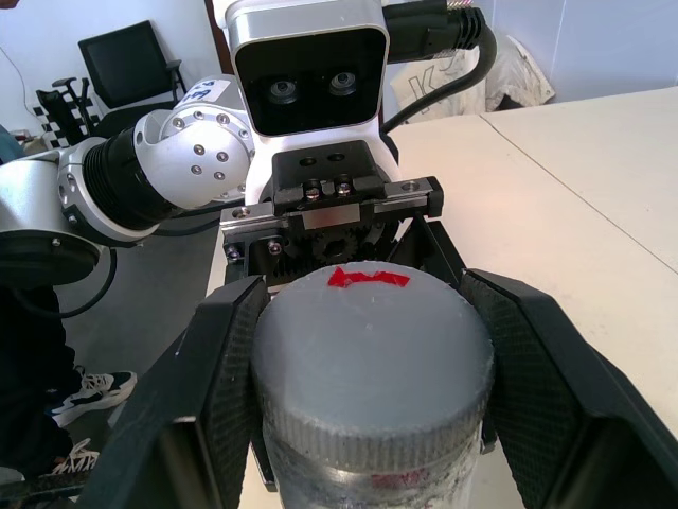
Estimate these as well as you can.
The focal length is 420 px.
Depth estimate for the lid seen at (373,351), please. Estimated at 76 millimetres.
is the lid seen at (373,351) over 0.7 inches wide yes
